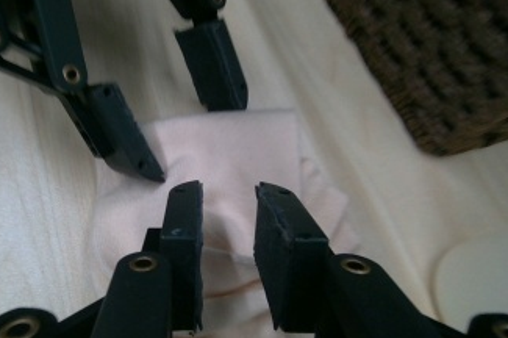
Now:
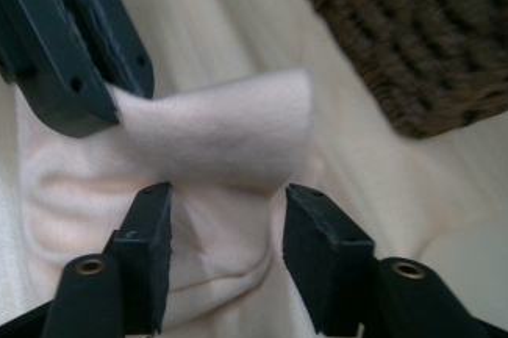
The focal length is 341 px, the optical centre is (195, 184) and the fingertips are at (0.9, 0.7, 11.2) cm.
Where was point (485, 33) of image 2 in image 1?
[504, 65]
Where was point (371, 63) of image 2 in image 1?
[399, 85]
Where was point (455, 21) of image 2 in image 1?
[478, 52]
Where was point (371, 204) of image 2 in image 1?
[393, 213]
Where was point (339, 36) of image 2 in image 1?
[369, 60]
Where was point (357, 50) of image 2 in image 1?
[385, 74]
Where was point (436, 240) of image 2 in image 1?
[453, 249]
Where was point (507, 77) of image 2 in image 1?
out of view
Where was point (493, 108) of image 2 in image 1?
out of view
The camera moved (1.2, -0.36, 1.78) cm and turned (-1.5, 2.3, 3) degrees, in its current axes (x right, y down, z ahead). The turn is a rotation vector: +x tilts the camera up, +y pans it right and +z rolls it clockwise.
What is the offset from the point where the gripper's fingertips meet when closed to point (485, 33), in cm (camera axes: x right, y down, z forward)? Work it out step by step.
Same point in image 1: (504, 65)
Lens distortion: small
Corrected for the turn = (504, 65) rotated by (1.5, -2.3, -3) degrees = (476, 44)
Disparity in y = 44 − 33 = 11 px
Pixels from centre = 44 − 184 = -140 px
Depth = (focal length × move down − pixels from centre × move ahead) ÷ disparity = (341 × (-0.36) − (-140) × 1.78) ÷ 11 = (-122.76 − (-249.2)) ÷ 11 = 126.44 ÷ 11 = 11.5 cm
Right of the camera = (x − centre x) × depth ÷ focal length = (485 − 195) × 11.5 ÷ 341 = 9.8 cm
Down from the camera = (y − centre y) × depth ÷ focal length = (33 − 184) × 11.5 ÷ 341 = -5.1 cm
Offset = (right, down, depth) − fingertips = (9.8, -5.1, 11.5) − (0.9, 0.7, 11.2) = (8.9, -5.8, 0.3) cm
Would closing now pinch that exact spot? no
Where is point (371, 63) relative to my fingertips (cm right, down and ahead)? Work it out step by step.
Same point in image 1: (399, 85)
Lens distortion: small
Corrected for the turn = (399, 85) rotated by (1.5, -2.3, -3) degrees = (377, 68)
Disparity in x = 377 − 371 = 6 px, too small to triangulate
Estimated depth ≈ 15.4 cm
Right of the camera = (x − centre x) × depth ÷ focal length = (371 − 195) × 15.4 ÷ 341 = 7.9 cm
Down from the camera = (y − centre y) × depth ÷ focal length = (63 − 184) × 15.4 ÷ 341 = -5.5 cm
Offset = (right, down, depth) − fingertips = (7.9, -5.5, 15.4) − (0.9, 0.7, 11.2) = (7.0, -6.2, 4.2) cm
Would closing now pinch that exact spot? no
